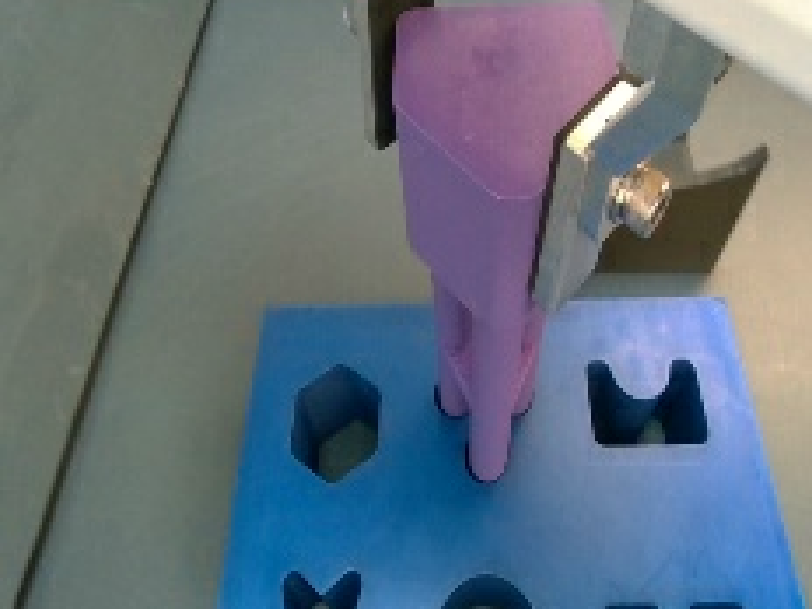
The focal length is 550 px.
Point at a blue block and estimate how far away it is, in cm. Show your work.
Position in the image: (589, 533)
Edge pixels: (232, 523), (778, 523)
Apparent size = 778 − 232 = 546 px
Actual size ≈ 22.2 cm
Depth = focal length × actual size ÷ apparent size = 550 × 22.2 ÷ 546 = 22.4 cm
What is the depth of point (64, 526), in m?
0.28
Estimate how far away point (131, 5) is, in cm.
37.1
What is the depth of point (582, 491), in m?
0.23
